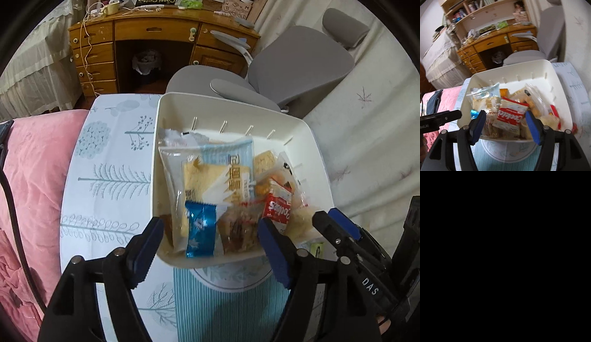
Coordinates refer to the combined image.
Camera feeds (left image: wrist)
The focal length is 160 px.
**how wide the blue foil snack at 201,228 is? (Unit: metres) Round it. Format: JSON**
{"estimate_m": 0.03}

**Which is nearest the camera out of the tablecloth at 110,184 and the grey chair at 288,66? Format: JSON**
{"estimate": "tablecloth"}

